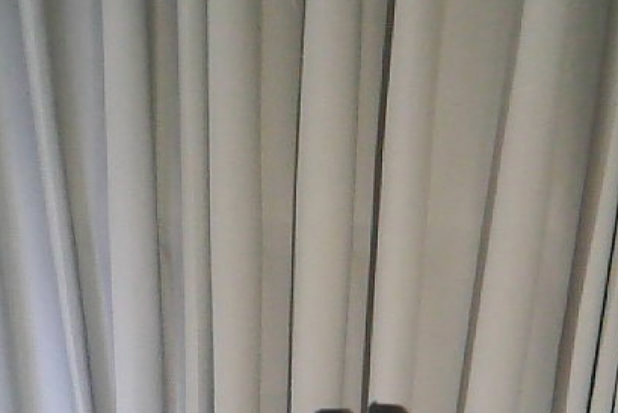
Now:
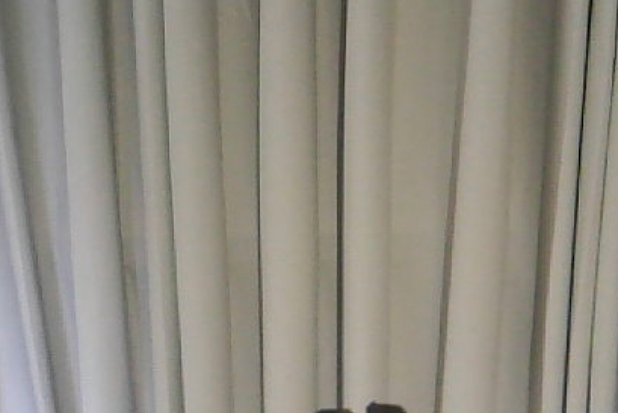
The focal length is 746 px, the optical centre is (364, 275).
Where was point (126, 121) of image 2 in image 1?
[166, 109]
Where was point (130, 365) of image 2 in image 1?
[167, 347]
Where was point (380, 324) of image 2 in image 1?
[412, 317]
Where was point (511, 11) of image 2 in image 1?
[563, 6]
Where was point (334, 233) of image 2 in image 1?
[371, 225]
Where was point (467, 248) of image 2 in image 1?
[504, 246]
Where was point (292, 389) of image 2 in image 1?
[323, 377]
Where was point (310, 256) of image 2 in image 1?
[346, 248]
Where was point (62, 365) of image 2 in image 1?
[101, 345]
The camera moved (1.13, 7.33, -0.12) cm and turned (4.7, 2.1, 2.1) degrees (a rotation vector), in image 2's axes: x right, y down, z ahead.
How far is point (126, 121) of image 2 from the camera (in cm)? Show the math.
Match in image 1: (166, 109)
Lens distortion: small
Without the rotation = (166, 109) rotated by (-4.7, -2.1, -2.1) degrees = (135, 179)
Disparity in y = 179 - 121 = 58 px
Pixels from centre = 179 - 275 = -96 px
Depth = (focal length * move down - pixels from centre * move ahead) / disparity = (746 * 7.33 - (-96) * (-0.12)) / 58 = (5468.18 - 11.52) / 58 = 5456.66 / 58 = 94.1 cm
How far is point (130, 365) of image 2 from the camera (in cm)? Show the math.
Match in image 1: (167, 347)
Lens distortion: small
Without the rotation = (167, 347) rotated by (-4.7, -2.1, -2.1) degrees = (139, 418)
Disparity in y = 418 - 365 = 53 px
Pixels from centre = 418 - 275 = 143 px
Depth = (focal length * move down - pixels from centre * move ahead) / disparity = (746 * 7.33 - 143 * (-0.12)) / 53 = (5468.18 - (-17.16)) / 53 = 5485.34 / 53 = 103.5 cm
